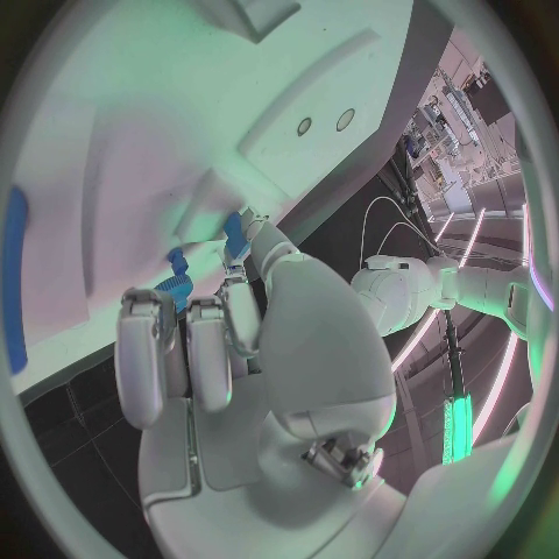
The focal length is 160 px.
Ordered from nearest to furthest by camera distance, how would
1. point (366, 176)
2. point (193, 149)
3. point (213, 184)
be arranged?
1. point (193, 149)
2. point (213, 184)
3. point (366, 176)

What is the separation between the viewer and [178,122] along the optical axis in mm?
47

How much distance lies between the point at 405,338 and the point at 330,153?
1.459m

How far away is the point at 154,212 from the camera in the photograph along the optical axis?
0.240 ft

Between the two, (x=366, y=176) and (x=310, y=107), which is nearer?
(x=310, y=107)

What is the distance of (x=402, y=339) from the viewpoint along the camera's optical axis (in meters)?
1.018

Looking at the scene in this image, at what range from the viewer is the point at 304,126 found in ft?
0.287

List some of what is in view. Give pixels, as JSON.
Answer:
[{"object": "board", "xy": [105, 153]}]

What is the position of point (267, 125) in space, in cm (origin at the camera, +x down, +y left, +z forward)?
(-7.1, 0.4, 7.4)

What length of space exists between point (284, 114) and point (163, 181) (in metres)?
0.073

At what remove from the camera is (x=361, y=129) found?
0.134 metres

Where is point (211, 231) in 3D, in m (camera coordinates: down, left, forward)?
(-0.033, 0.053, 0.123)

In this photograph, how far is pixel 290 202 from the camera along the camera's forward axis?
0.203 m

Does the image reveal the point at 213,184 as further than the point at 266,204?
No

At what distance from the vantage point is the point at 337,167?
20.7 centimetres

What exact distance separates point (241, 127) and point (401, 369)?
3.316 meters

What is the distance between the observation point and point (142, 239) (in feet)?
0.260

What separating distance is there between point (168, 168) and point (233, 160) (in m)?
0.041
